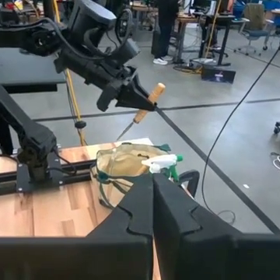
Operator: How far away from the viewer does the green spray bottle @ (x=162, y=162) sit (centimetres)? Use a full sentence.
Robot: From where the picture was taken, the green spray bottle @ (x=162, y=162) is about 58.6 centimetres away.
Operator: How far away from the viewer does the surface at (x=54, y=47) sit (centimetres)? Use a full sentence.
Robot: From where the picture was taken, the surface at (x=54, y=47) is about 47.6 centimetres away.
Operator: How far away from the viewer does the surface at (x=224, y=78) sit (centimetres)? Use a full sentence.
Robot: From where the picture was taken, the surface at (x=224, y=78) is about 444.6 centimetres away.
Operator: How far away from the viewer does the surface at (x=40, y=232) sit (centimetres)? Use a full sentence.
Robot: From where the picture was taken, the surface at (x=40, y=232) is about 57.3 centimetres away.
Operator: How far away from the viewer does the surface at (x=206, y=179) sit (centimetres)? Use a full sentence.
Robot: From where the picture was taken, the surface at (x=206, y=179) is about 216.7 centimetres away.
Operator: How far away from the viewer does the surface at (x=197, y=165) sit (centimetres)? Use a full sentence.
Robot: From where the picture was taken, the surface at (x=197, y=165) is about 233.2 centimetres away.
